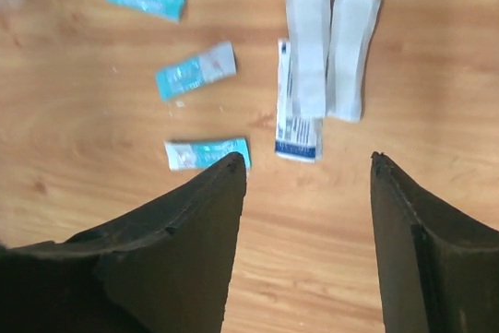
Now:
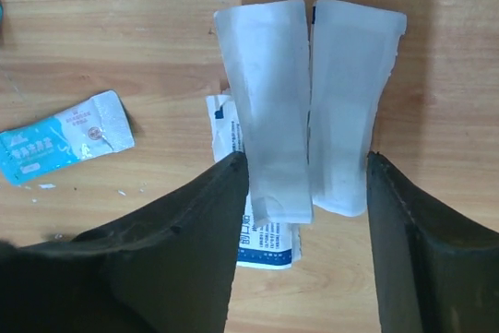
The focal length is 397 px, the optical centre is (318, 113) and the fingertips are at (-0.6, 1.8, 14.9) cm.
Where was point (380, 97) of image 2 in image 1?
[368, 45]
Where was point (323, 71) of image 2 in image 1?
[336, 29]
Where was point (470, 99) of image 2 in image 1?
[422, 48]
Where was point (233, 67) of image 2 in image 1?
[291, 26]
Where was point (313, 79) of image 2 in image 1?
[331, 33]
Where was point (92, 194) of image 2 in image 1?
[204, 109]
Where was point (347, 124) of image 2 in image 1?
[348, 57]
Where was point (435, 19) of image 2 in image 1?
[399, 1]
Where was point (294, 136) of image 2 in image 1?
[319, 61]
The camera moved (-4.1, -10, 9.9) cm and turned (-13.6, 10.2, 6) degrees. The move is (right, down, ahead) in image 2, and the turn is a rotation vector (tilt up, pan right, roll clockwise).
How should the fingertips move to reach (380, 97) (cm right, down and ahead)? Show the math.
In image 1: (368, 45)
Lens distortion: small
Corrected for the turn = (368, 45) rotated by (13.6, -10.2, -6) degrees = (285, -59)
Shift in y = -59 − 97 = -156 px
Pixels from centre = -59 − 113 = -172 px
Depth = (focal length × move down − pixels from centre × move ahead) ÷ shift = (397 × (-10) − (-172) × 9.9) ÷ (-156) = (-3970 − (-1702.8)) ÷ (-156) = -2267.2 ÷ (-156) = 14.5 cm
Right of the camera = (x − centre x) × depth ÷ focal length = (380 − 318) × 14.5 ÷ 397 = 2.3 cm
Down from the camera = (y − centre y) × depth ÷ focal length = (97 − 113) × 14.5 ÷ 397 = -0.6 cm
Offset = (right, down, depth) − fingertips = (2.3, -0.6, 14.5) − (-0.6, 1.8, 14.9) = (2.9, -2.4, -0.4) cm
Between the fingers? no
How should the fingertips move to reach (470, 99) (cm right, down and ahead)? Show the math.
In image 1: (422, 48)
Lens distortion: small
Corrected for the turn = (422, 48) rotated by (13.6, -10.2, -6) degrees = (341, -59)
Shift in y = -59 − 99 = -158 px
Pixels from centre = -59 − 113 = -172 px
Depth = (focal length × move down − pixels from centre × move ahead) ÷ shift = (397 × (-10) − (-172) × 9.9) ÷ (-158) = (-3970 − (-1702.8)) ÷ (-158) = -2267.2 ÷ (-158) = 14.3 cm
Right of the camera = (x − centre x) × depth ÷ focal length = (470 − 318) × 14.3 ÷ 397 = 5.5 cm
Down from the camera = (y − centre y) × depth ÷ focal length = (99 − 113) × 14.3 ÷ 397 = -0.5 cm
Offset = (right, down, depth) − fingertips = (5.5, -0.5, 14.3) − (-0.6, 1.8, 14.9) = (6.1, -2.3, -0.6) cm
Between the fingers? no
